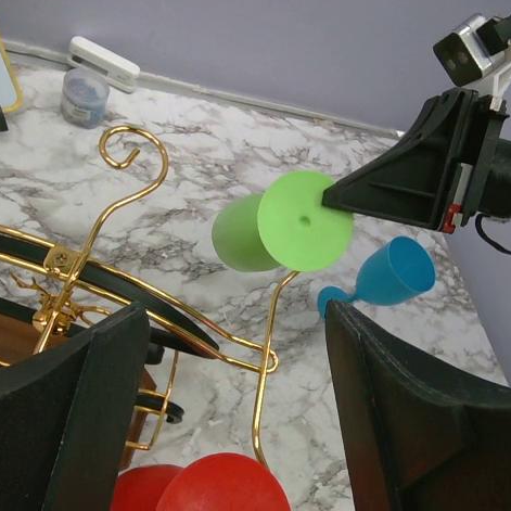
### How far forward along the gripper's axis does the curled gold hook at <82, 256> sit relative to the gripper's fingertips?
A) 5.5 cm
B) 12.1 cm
A)

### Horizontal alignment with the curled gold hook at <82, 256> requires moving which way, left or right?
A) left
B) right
A)

